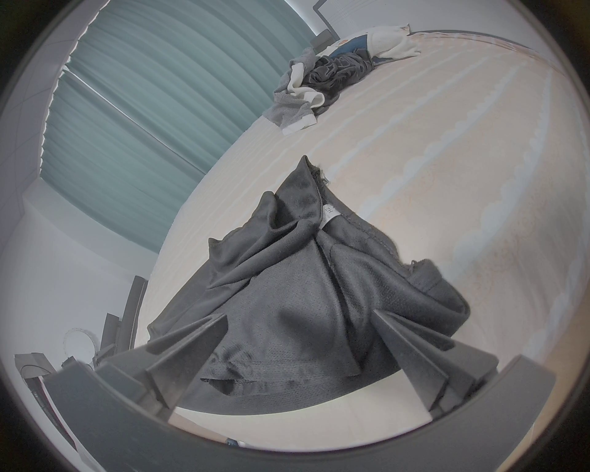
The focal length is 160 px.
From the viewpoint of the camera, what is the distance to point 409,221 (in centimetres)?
9.7

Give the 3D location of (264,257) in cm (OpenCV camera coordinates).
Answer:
(-2.8, 2.0, 15.0)

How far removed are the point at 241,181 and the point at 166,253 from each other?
689 millimetres

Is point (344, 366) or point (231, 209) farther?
point (231, 209)

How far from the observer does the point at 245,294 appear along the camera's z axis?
0.16 meters

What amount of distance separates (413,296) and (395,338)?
0.076 ft

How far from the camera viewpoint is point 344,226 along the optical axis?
4.94 inches

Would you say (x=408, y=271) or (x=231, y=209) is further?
(x=231, y=209)

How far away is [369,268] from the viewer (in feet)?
0.30

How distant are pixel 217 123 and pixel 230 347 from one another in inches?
66.74

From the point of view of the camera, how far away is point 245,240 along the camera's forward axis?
0.607 ft

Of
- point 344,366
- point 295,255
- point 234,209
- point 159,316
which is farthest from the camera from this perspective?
point 159,316

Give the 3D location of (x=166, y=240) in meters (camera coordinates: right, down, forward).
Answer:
(-0.953, 0.027, 0.994)

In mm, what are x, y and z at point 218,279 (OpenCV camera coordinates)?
(-105, 59, 203)

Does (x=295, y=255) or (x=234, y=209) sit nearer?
(x=295, y=255)

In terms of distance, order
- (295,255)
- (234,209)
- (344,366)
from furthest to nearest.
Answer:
(234,209) → (295,255) → (344,366)

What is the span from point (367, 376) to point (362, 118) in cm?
28.7

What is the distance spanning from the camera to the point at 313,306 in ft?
0.33

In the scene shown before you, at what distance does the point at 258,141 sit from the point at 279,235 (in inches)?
19.40

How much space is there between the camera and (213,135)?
49.49 inches

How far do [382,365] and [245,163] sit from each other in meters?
0.52

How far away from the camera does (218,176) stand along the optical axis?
670mm

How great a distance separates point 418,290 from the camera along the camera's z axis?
69 mm
